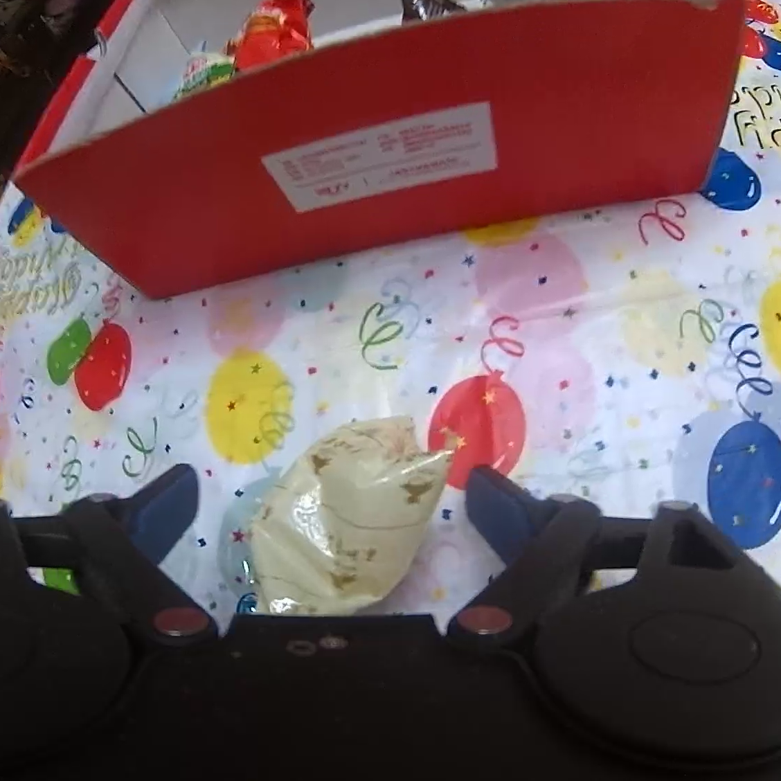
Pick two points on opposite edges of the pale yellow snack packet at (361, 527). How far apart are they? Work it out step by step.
Real size ≈ 4.2 cm
Endpoints: (274, 484), (416, 555)
Apparent size = √((416 − 274)² + (555 − 484)²) = 159 px
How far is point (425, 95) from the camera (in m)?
0.146
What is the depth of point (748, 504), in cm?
13.4
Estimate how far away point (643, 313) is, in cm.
17.5
